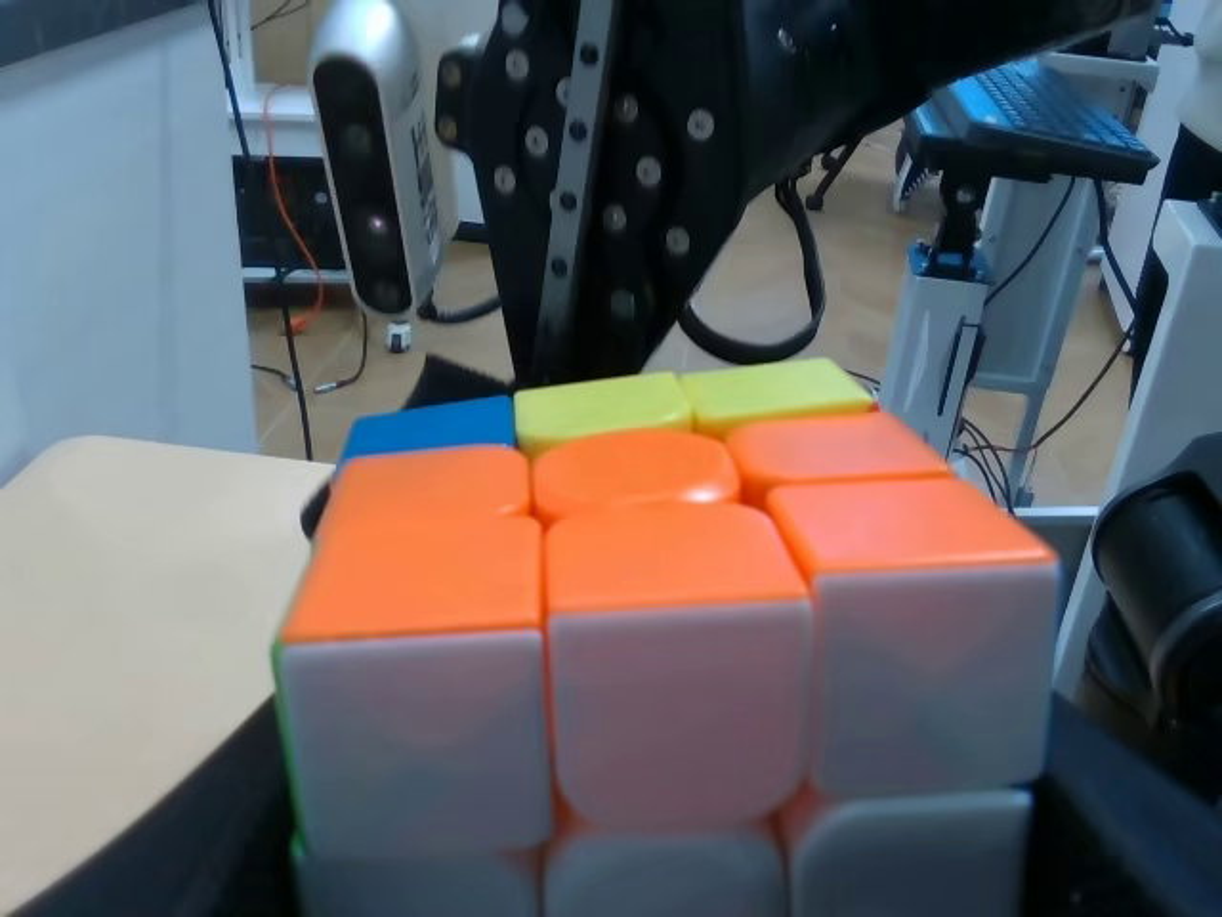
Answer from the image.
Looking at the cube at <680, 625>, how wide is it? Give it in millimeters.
About 17 mm.
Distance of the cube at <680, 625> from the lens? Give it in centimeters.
About 7.6 cm.
